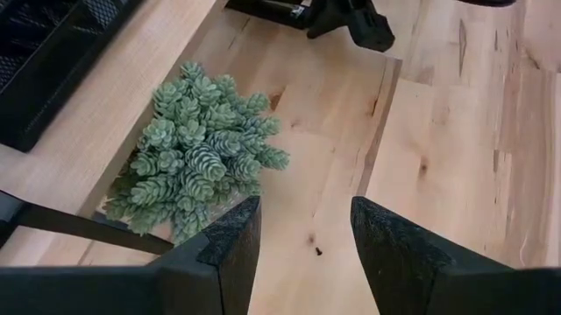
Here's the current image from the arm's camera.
Measured at the fingertips, my distance to the fuzzy green plant is 10.1 cm.
